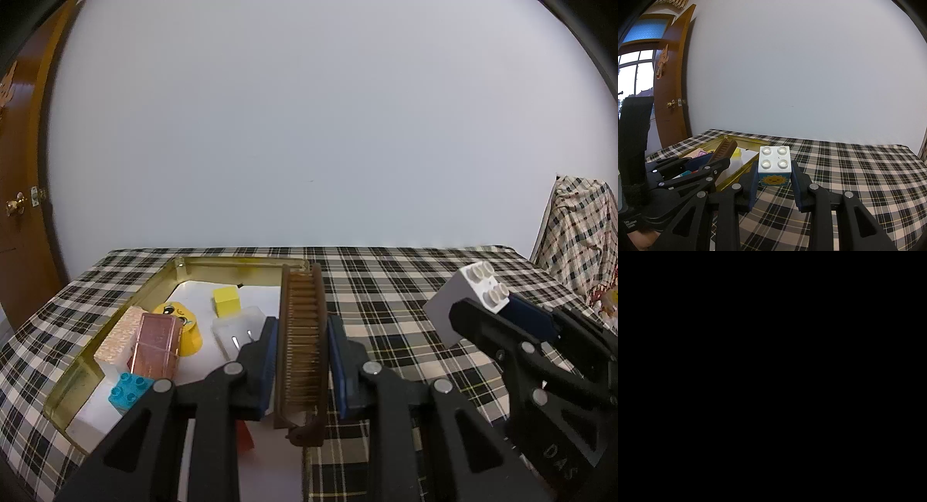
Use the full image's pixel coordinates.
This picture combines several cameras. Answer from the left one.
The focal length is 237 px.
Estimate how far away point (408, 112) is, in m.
0.37
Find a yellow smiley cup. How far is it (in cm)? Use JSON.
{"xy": [182, 325], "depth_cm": 18.3}
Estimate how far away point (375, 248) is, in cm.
48.5
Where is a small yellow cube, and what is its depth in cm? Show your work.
Position in the image: (227, 301)
Edge pixels: (213, 304), (239, 299)
Span in pixels = √((239 − 213)² + (304 − 299)²) = 26 px
True span ≈ 2.9 cm
Distance = focal length × true span ÷ span in pixels = 237 × 2.9 ÷ 26 = 26.4 cm
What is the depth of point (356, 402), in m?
0.07
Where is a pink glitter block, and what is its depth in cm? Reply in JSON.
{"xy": [156, 350], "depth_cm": 15.8}
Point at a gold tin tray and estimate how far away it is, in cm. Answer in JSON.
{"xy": [232, 263], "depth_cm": 31.0}
